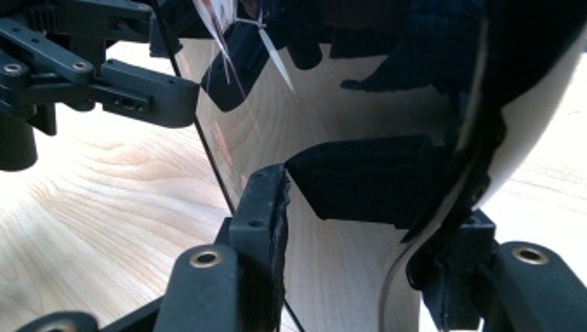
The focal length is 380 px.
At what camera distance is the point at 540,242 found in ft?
0.64

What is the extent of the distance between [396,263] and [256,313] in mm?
31

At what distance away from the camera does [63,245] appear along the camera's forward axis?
295 mm

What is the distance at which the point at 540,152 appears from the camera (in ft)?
0.76

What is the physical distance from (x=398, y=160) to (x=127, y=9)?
19.3 centimetres

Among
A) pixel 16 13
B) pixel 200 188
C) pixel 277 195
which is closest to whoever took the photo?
pixel 277 195

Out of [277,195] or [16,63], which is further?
[16,63]

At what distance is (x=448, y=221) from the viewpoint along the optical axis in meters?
0.07

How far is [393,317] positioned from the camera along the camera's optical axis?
0.09 meters

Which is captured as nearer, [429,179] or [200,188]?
[429,179]

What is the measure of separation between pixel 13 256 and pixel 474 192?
35.1 centimetres

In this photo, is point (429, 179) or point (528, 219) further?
point (528, 219)

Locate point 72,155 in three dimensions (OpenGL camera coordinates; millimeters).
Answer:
(-216, 10, -379)

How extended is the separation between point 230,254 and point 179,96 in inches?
4.73

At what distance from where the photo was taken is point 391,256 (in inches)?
3.17

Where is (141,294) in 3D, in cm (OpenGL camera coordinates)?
(-9.6, -8.2, -24.4)

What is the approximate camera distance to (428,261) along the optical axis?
80 mm

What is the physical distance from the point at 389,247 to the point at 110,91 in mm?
145

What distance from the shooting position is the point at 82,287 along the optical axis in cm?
26.1

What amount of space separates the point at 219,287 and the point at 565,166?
0.24m

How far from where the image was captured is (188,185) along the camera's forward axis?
0.990 ft

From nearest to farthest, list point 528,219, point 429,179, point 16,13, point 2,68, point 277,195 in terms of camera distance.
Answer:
point 429,179, point 277,195, point 2,68, point 16,13, point 528,219

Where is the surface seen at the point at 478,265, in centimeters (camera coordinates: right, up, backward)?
(3.6, -1.9, -7.2)
